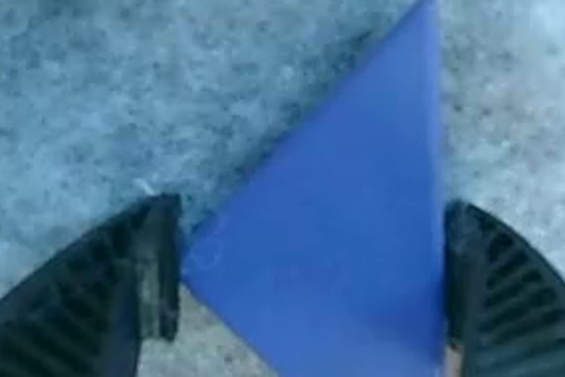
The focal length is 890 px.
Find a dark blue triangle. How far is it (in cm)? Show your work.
Pixel: (316, 262)
Edge pixels: (187, 258), (442, 253)
Span in the image = sqrt((442 - 187)**2 + (258 - 253)**2) = 255 px
Real span ~ 3.1 cm
Depth = focal length * real span / span in the image = 890 * 3.1 / 255 = 10.8 cm
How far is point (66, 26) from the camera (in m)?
0.11
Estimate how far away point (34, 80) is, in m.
0.11
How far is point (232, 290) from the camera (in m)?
0.11
